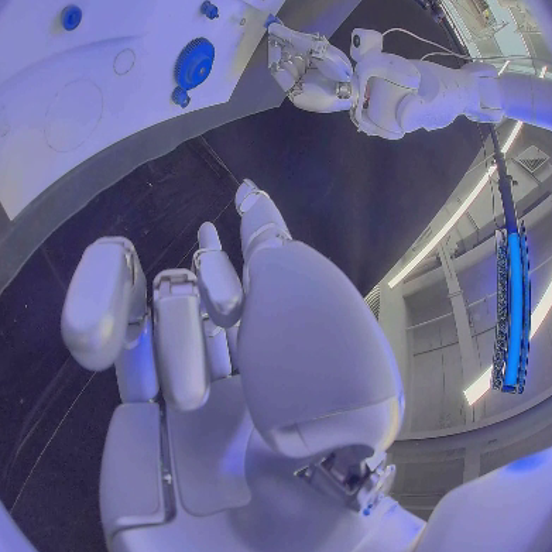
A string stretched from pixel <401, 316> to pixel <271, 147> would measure 263.9 cm.
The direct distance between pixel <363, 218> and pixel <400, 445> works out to 169.9 cm.
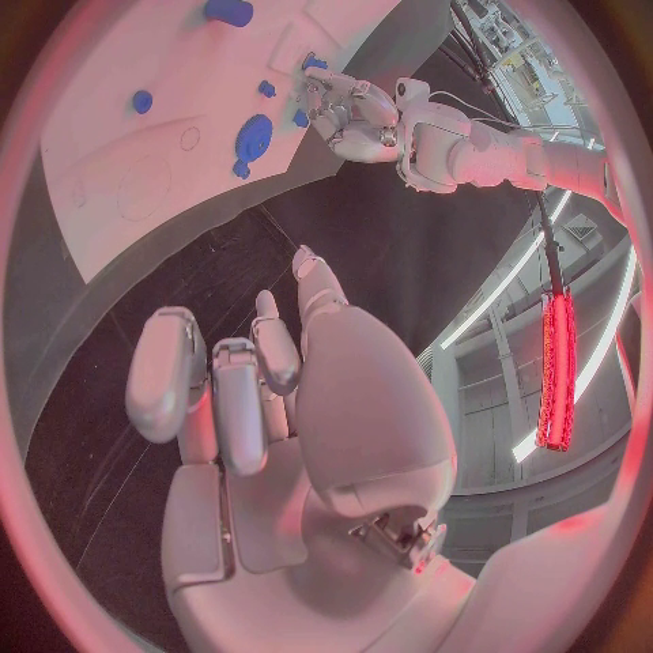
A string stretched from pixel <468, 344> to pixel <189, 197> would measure 345.5 cm.
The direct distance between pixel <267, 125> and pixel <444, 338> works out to 266.8 cm.
